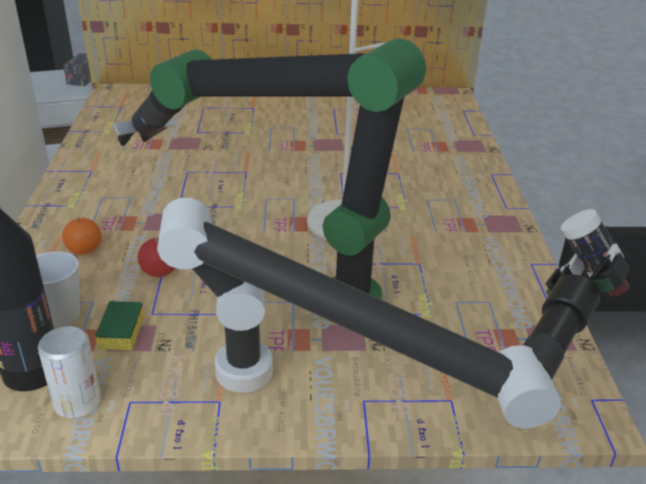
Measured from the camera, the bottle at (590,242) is 102.1 centimeters away.
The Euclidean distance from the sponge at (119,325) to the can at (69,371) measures 17.8 centimeters.
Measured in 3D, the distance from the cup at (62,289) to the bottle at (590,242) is 79.7 centimeters.
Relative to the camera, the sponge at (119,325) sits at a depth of 115.8 centimeters.
